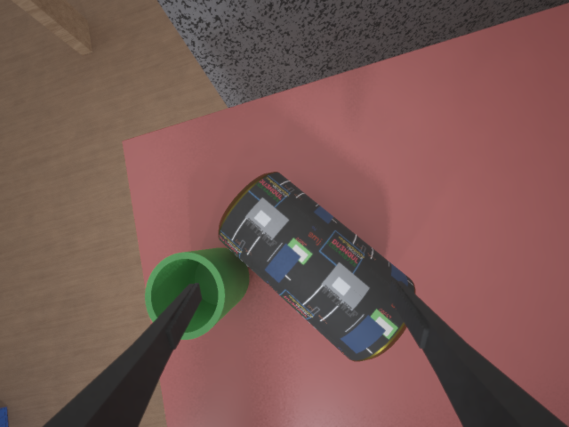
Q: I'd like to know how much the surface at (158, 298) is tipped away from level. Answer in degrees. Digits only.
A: 90
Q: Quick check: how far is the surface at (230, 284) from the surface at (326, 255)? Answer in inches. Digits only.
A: 2.7
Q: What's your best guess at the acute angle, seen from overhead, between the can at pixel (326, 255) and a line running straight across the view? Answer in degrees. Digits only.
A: 40
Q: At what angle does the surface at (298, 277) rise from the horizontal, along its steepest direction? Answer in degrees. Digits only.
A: 18
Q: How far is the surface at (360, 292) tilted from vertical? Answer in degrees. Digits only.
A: 78
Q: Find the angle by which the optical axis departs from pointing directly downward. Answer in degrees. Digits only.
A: 9
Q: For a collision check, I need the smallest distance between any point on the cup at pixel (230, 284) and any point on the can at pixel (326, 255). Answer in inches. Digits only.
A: 0.3
